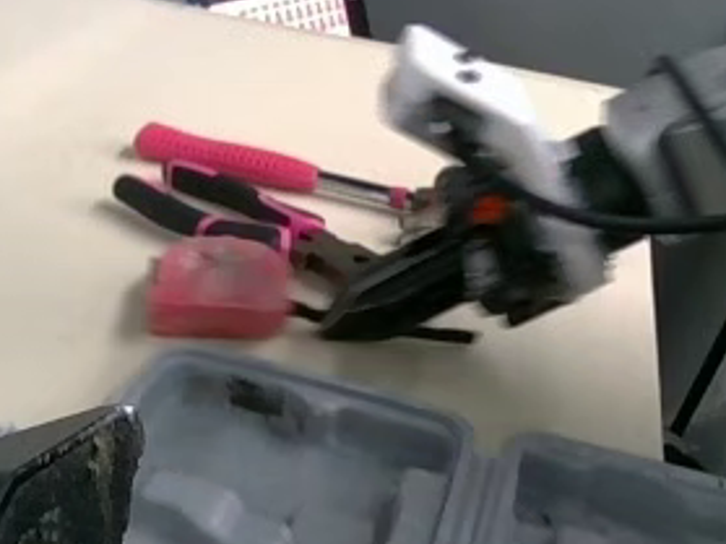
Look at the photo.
Guess how far the spot at pixel column 209, row 222 is from the lens. Answer in cm. Roughly is fine. Don't use digits. -> Forty-five centimetres
Guess how far the spot at pixel column 290, row 524 is from the lens. Answer in cm. Roughly is fine. Don't use digits. -> Twenty-nine centimetres
Guess how far the spot at pixel column 50, row 383 is from the lens. Answer in cm. Roughly is fine. Don't use digits. -> Thirty-five centimetres
Guess how far the spot at pixel column 188, row 435 is from the lens. Answer in cm. Roughly is fine. Don't use digits. -> Thirty-two centimetres
Guess how far the spot at pixel column 331, row 14 is from the lens. Answer in cm. Roughly is fine. Don't use digits. -> One hundred twelve centimetres
